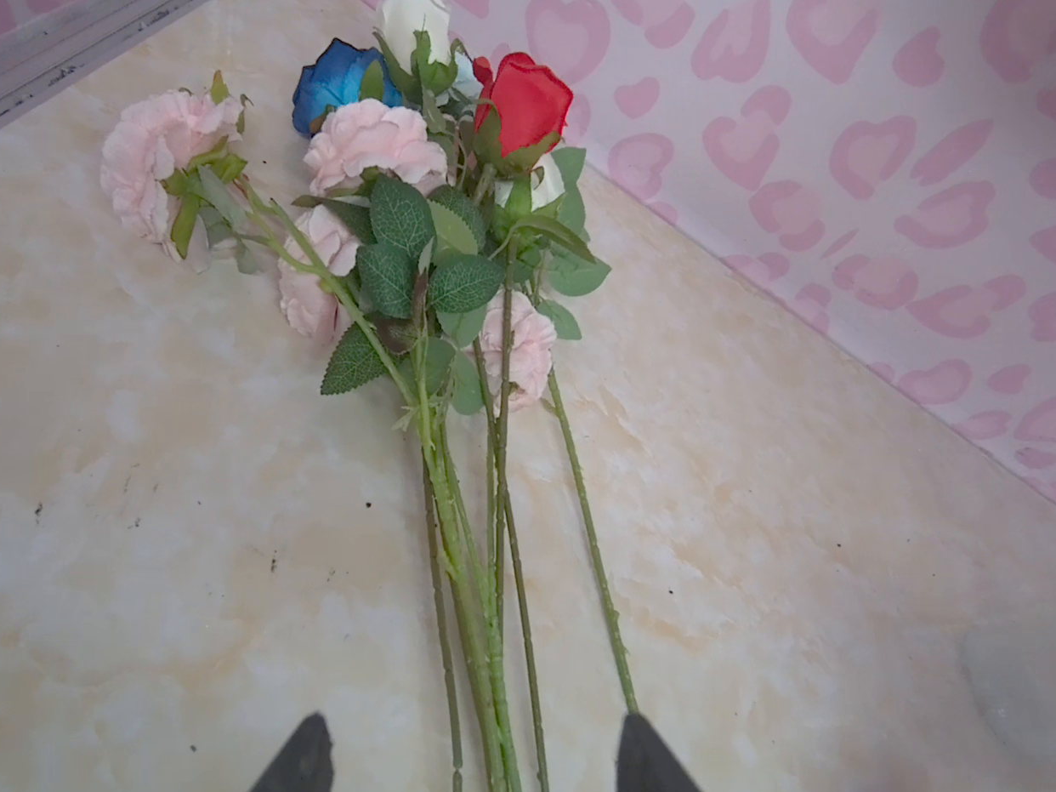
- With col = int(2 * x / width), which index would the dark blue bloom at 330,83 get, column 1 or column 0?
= column 0
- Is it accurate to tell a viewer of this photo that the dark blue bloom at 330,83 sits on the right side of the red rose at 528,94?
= no
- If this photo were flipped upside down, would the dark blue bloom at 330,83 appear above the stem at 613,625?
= no
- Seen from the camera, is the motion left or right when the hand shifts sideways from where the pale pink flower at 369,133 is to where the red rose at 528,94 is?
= right
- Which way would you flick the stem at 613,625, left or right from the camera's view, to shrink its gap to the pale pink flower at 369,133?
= left
